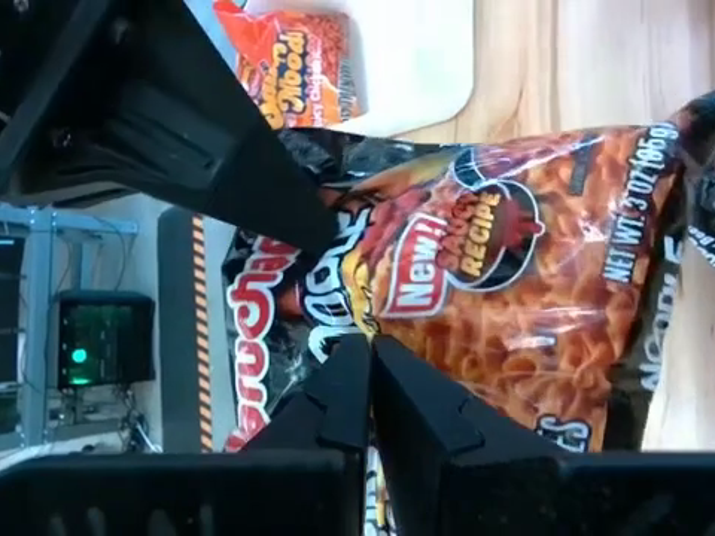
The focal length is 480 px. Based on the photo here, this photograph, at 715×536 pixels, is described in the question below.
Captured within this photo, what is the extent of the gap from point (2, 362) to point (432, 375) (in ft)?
7.812

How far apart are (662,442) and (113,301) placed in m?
2.237

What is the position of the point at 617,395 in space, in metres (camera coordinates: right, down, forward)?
(0.055, 0.027, 0.106)

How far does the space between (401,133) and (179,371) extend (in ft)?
6.569

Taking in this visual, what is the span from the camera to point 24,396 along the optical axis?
77.51 inches

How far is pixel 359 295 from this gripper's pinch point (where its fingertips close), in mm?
22

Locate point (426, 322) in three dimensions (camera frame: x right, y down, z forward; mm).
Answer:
(16, 13, 116)

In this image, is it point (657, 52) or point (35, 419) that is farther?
point (35, 419)

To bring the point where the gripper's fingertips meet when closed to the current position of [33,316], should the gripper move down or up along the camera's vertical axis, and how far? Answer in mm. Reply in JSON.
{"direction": "down", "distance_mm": 190}

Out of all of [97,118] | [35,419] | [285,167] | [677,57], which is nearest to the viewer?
[97,118]

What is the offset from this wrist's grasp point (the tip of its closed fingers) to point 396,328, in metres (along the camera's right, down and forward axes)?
(0.007, -0.005, 0.009)

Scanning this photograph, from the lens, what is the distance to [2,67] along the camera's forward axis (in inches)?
3.63

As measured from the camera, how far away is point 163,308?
228.3 cm

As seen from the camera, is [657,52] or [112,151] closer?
[112,151]

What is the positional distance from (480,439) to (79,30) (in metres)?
0.105

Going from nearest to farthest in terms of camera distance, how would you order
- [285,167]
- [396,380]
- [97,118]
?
[396,380] → [97,118] → [285,167]

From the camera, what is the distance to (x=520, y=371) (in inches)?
4.25

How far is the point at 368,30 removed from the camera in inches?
17.21

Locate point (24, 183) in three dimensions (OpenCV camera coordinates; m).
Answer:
(-0.073, -0.019, 0.100)

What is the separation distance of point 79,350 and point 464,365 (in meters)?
2.323

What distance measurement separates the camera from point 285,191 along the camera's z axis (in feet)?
0.429

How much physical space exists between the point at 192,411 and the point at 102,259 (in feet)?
3.039

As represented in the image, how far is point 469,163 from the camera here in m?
0.126

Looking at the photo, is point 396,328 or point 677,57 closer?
point 396,328

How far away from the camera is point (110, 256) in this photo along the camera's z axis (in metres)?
2.367

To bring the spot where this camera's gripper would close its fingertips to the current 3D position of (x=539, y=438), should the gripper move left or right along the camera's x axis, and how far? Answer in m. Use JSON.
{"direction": "right", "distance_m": 0.021}

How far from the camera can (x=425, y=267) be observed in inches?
4.72
